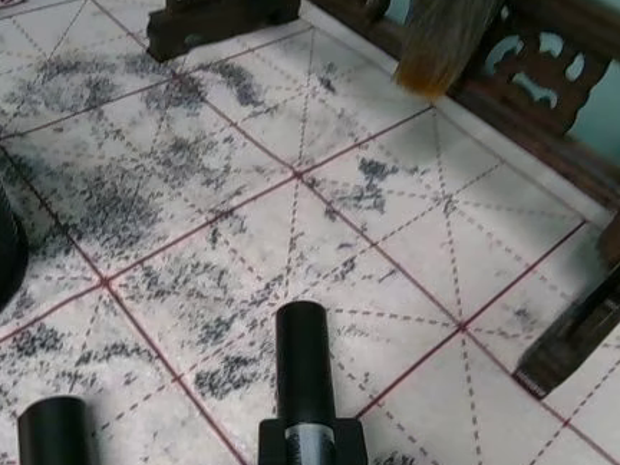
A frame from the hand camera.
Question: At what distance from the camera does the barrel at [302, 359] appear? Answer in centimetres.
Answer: 17 cm

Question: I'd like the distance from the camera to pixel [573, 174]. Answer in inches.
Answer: 9 in

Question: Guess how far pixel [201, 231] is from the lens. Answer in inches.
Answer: 10 in

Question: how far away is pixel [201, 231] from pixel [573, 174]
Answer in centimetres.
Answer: 15 cm

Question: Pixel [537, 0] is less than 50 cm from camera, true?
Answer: yes

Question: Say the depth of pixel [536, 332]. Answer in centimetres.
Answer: 23 cm

